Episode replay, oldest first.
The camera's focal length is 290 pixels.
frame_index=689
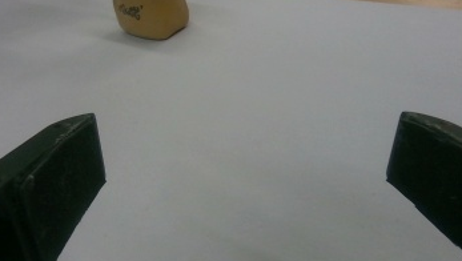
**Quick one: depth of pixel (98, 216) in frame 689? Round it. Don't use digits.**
Six inches.

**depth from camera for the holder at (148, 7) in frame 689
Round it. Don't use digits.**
Twelve inches.

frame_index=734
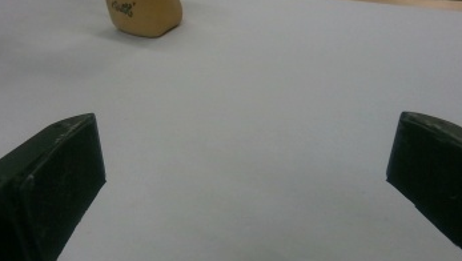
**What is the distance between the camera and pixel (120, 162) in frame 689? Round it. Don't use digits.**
Eight inches.

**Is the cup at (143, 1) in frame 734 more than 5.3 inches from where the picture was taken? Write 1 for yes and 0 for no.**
1

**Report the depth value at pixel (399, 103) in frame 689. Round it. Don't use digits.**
Eight inches.

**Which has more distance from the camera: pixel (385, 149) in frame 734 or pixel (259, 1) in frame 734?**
Pixel (259, 1) in frame 734.

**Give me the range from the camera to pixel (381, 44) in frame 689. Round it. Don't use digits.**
Eleven inches.

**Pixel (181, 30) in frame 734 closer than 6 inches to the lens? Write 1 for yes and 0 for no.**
0

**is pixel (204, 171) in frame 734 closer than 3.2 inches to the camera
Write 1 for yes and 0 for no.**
0

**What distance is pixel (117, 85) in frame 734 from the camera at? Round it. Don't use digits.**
Ten inches.

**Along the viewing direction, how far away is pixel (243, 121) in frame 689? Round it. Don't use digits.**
Eight inches.

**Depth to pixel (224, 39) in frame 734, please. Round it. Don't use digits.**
Twelve inches.

